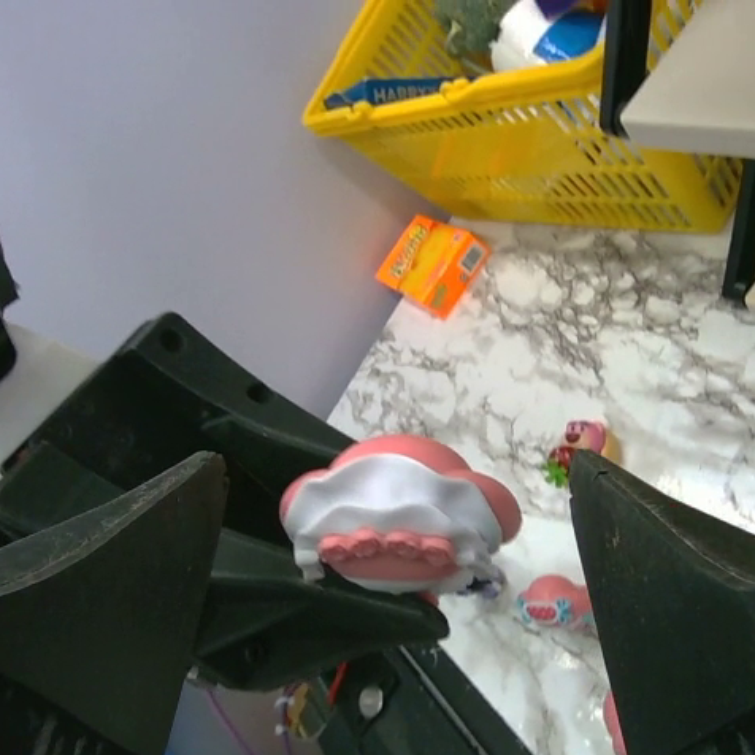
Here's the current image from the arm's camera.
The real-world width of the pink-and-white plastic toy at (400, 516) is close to 4 cm.
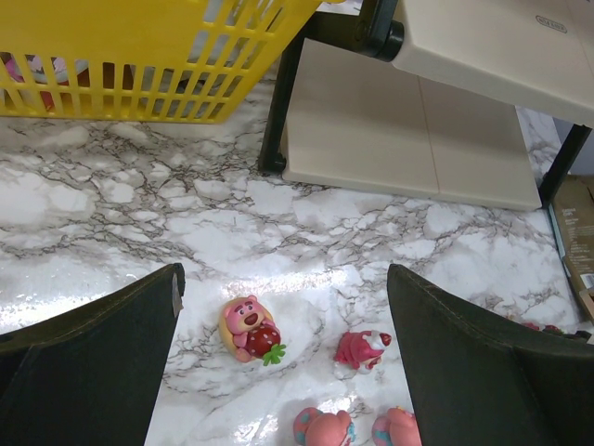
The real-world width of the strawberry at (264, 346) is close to 4 cm.
